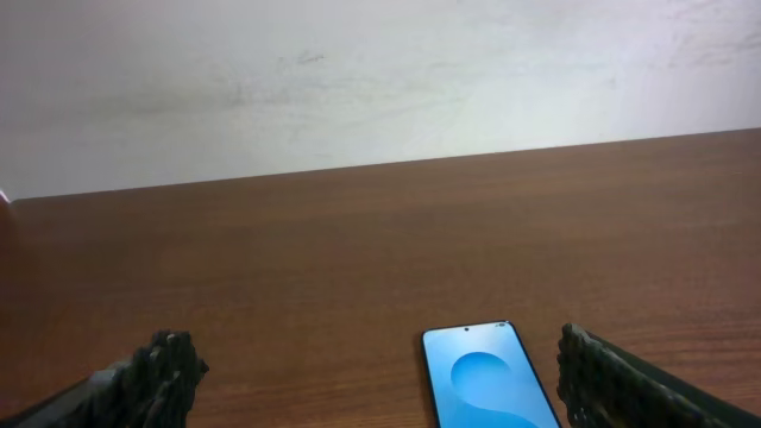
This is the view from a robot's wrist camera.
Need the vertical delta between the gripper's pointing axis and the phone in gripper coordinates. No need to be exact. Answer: Down: 15cm.
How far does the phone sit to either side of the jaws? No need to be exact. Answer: Right: 7cm.
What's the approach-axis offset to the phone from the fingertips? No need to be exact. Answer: 11cm.
